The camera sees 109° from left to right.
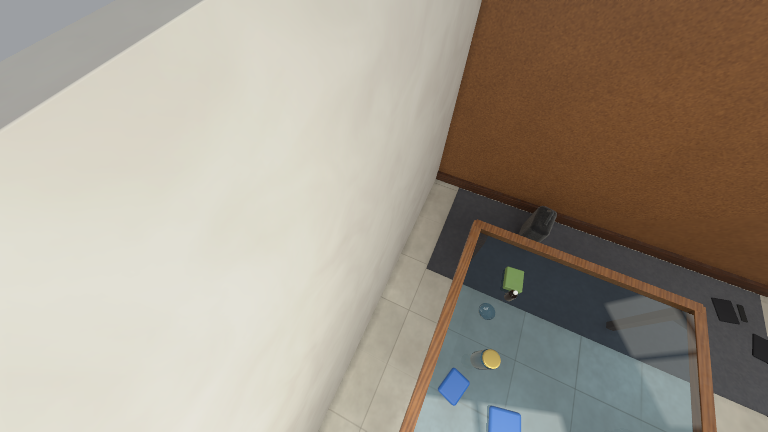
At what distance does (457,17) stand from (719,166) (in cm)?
219.8

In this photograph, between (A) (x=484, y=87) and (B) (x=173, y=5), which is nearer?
(B) (x=173, y=5)

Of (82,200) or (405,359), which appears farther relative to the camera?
(405,359)

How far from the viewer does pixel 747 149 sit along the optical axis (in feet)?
5.94

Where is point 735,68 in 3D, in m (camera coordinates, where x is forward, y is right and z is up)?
(1.535, 1.948, 0.817)

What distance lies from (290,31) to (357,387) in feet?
8.47

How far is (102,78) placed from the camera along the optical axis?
0.799 ft

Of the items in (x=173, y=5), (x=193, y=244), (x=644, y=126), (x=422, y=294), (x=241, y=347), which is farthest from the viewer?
(x=422, y=294)

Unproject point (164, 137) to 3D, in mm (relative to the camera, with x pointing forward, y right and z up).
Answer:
(310, -245, 88)

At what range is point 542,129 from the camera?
2313 millimetres

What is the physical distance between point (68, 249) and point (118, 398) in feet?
0.83

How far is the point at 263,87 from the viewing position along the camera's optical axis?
0.41m

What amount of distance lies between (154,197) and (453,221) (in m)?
2.95

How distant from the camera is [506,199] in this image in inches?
123.35

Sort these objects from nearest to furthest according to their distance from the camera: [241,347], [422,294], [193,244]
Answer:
[193,244] → [241,347] → [422,294]

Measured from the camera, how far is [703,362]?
1.73m

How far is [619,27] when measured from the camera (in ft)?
5.26

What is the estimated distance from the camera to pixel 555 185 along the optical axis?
2726 millimetres

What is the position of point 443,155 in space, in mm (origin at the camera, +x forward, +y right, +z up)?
(3058, 657, 668)

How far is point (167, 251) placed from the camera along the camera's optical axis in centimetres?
36.6

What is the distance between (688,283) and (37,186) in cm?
417.9

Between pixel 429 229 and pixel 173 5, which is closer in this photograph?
pixel 173 5

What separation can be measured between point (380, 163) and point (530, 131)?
1.88 metres
